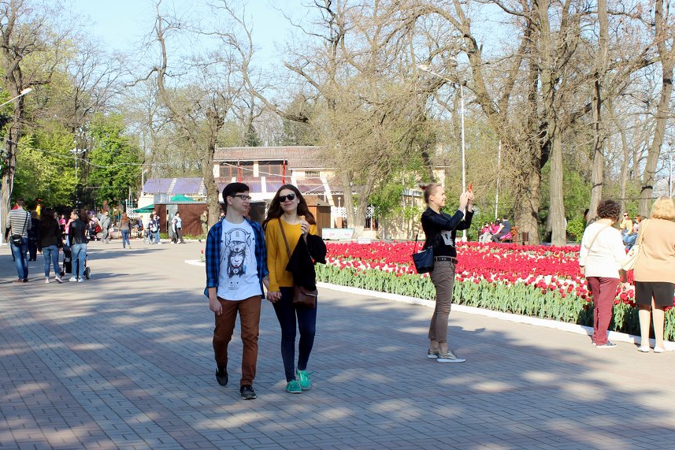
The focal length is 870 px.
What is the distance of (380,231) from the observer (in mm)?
64491

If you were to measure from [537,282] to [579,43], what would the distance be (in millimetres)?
14868

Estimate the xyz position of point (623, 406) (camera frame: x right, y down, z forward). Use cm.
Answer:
(247, 157, 763)

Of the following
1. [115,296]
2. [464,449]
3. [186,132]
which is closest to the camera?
[464,449]

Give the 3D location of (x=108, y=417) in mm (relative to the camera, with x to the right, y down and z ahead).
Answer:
(-1863, 1563, 6952)

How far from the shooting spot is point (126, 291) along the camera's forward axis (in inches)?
693

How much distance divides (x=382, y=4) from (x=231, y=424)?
964 inches

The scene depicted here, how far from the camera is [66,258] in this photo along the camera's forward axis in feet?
72.5

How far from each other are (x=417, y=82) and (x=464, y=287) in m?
13.9

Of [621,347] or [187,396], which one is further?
[621,347]

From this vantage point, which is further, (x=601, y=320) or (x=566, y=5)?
(x=566, y=5)

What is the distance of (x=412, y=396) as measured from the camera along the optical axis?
792 centimetres

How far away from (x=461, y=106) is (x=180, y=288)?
15.9 metres

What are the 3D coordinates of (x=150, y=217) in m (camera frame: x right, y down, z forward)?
(-12.36, -0.53, 57.20)

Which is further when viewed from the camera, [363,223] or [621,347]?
[363,223]

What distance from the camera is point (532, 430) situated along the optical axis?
678 cm

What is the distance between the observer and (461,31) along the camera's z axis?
28.5 metres

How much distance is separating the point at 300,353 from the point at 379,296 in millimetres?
8827

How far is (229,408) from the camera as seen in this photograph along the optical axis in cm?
732

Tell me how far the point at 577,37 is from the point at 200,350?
19.5m

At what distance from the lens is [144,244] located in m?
47.4

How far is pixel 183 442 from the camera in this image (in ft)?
20.5

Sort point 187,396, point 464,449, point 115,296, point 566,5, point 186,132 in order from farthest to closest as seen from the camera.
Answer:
1. point 186,132
2. point 566,5
3. point 115,296
4. point 187,396
5. point 464,449
